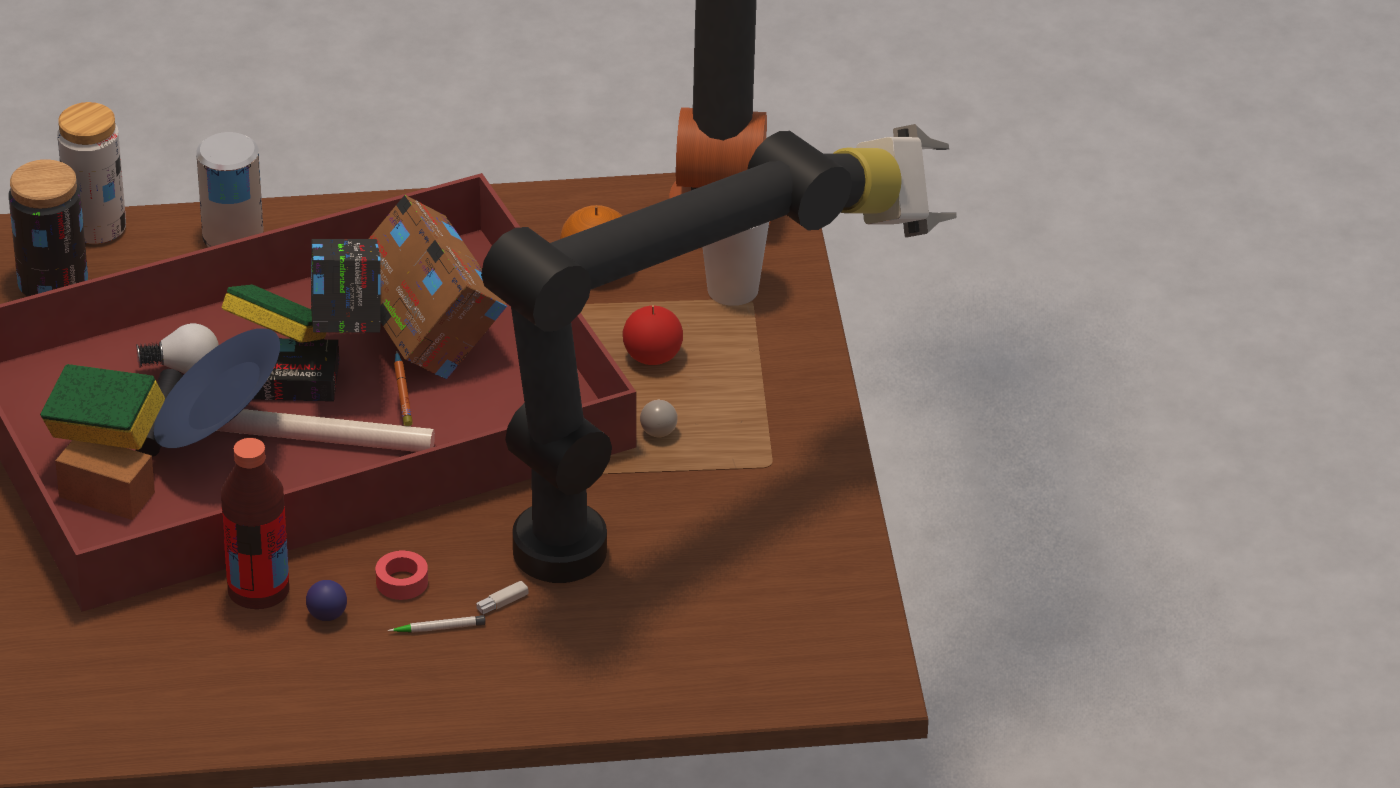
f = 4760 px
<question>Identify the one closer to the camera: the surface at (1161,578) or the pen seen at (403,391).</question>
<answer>The pen seen at (403,391), it seems.</answer>
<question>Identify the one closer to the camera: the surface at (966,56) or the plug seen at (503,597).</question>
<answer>The plug seen at (503,597), it seems.</answer>
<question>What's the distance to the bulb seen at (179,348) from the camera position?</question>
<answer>It's roughly 4.93 metres from the lens.</answer>
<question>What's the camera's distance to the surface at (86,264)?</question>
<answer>The camera is 5.07 metres from the surface at (86,264).</answer>
